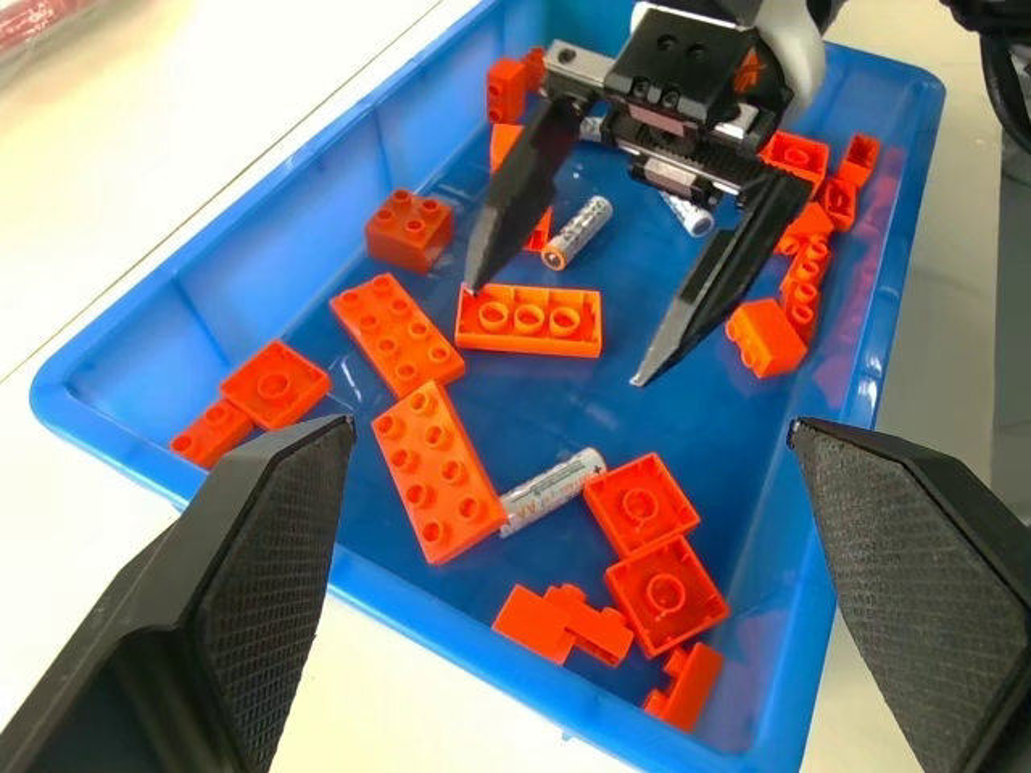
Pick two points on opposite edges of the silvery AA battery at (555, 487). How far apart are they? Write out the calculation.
Actual span ≈ 3.8 cm
Endpoints: (508, 514), (602, 461)
Span in the image = √((602 - 508)² + (514 - 461)²) = 108 px
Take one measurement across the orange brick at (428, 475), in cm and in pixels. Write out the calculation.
Actual span ≈ 2.9 cm
Endpoints: (399, 490), (474, 453)
Span in the image = √((474 - 399)² + (490 - 453)²) = 84 px
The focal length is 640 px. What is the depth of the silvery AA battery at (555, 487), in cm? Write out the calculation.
Distance from the camera = focal length · actual span / span in the image = 640 · 3.8 / 108 = 22.5 cm
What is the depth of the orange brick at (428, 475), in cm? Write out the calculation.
Distance from the camera = focal length · actual span / span in the image = 640 · 2.9 / 84 = 22.1 cm
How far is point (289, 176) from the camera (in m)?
0.236
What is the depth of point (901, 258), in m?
0.236
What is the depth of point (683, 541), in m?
0.208
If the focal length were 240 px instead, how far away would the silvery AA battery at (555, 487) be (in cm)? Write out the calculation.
Distance from the camera = focal length · actual span / span in the image = 240 · 3.8 / 108 = 8.4 cm
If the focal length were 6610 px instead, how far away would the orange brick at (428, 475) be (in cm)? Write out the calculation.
Distance from the camera = focal length · actual span / span in the image = 6610 · 2.9 / 84 = 228.2 cm
